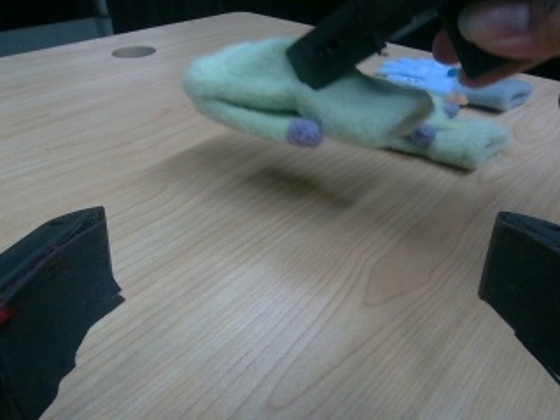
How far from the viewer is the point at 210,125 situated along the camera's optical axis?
0.288 meters

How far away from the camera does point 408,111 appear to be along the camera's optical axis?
17.3cm

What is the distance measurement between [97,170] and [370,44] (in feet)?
0.573

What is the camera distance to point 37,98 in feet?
1.044

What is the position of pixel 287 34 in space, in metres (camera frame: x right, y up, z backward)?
(0.010, 0.236, -0.510)

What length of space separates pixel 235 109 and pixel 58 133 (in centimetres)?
16.0

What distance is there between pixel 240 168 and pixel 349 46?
10.3cm

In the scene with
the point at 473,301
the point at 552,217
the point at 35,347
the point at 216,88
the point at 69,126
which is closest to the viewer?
the point at 35,347

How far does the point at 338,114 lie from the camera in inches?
6.70

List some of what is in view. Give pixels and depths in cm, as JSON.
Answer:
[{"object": "table", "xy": [179, 263], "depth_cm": 17.3}, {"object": "mitten", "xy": [345, 98], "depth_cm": 17.4}]

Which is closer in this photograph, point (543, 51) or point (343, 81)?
point (543, 51)

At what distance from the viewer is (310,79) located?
177 mm

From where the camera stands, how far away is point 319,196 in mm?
219

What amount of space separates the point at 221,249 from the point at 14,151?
0.175m

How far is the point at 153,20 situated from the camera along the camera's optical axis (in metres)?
1.513

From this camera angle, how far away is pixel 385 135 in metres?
0.169

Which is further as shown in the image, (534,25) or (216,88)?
(216,88)

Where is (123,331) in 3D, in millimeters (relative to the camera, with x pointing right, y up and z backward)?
(-61, -47, -143)
